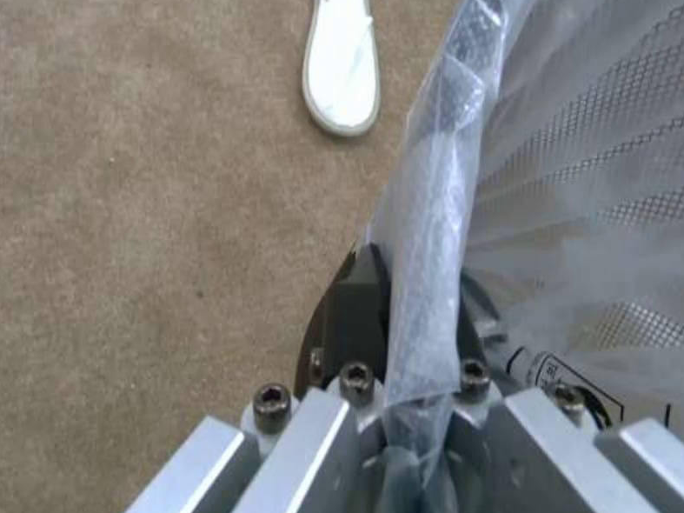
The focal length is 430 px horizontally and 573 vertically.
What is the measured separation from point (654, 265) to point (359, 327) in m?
0.174

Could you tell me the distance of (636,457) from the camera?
7.5 centimetres

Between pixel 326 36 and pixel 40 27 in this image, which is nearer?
pixel 40 27

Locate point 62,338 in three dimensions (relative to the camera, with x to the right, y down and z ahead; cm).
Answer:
(-26.2, 5.8, 39.3)

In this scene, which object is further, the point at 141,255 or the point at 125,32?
the point at 125,32

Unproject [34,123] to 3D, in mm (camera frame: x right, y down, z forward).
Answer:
(-332, -108, 459)

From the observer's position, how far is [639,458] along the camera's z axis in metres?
0.075

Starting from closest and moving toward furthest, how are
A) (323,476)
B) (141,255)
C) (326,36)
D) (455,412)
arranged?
1. (323,476)
2. (455,412)
3. (141,255)
4. (326,36)

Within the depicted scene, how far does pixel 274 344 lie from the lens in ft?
1.471

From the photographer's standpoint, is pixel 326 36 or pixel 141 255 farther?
pixel 326 36

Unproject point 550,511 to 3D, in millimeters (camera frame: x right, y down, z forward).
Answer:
(38, 35, 74)

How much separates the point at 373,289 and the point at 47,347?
1.275 feet

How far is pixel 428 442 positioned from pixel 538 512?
0.025 metres

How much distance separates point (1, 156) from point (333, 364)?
488mm

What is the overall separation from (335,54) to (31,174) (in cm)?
37.8

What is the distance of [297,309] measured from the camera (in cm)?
46.9

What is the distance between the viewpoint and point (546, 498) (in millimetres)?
75

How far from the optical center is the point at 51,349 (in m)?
0.388

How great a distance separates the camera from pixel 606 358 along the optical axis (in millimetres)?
226

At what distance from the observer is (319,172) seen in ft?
1.774

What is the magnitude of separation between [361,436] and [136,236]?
419mm

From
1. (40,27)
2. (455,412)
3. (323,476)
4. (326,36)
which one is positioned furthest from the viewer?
(326,36)

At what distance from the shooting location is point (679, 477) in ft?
0.229
